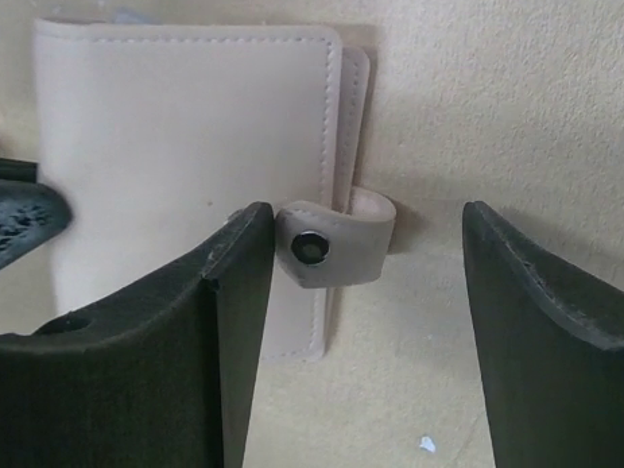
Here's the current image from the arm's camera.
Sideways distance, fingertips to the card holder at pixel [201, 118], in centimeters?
left by 4.0 centimeters
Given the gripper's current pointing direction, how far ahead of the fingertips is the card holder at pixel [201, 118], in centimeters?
1.4 centimeters
